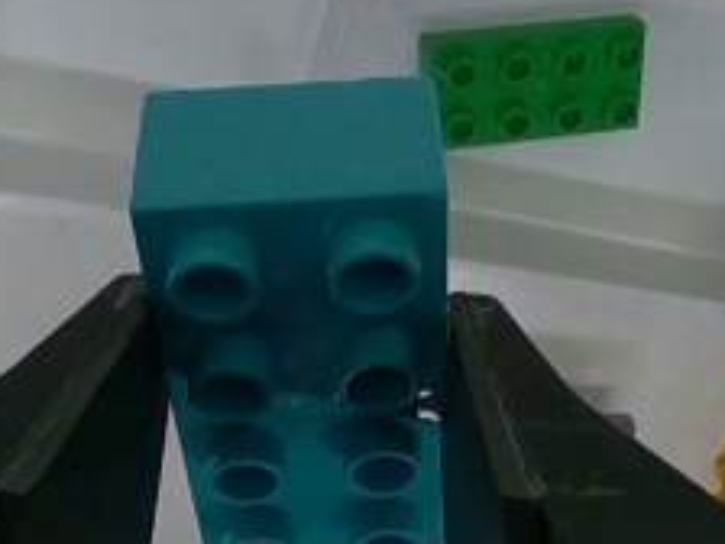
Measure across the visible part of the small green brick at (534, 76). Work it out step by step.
Physical size ≈ 3.2 cm
Edges: (530, 23), (540, 136)
Size in pixels = sqrt((540 - 530)^2 + (136 - 23)^2) = 113 px
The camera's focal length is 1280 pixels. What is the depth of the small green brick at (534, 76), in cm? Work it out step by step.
Distance = focal length * physical size / size in pixels = 1280 * 3.2 / 113 = 36.2 cm
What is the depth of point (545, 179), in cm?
37.4
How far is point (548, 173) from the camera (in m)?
0.37
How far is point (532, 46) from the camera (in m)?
0.34
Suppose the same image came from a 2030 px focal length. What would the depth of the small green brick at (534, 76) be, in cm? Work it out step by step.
Distance = focal length * physical size / size in pixels = 2030 * 3.2 / 113 = 57.5 cm
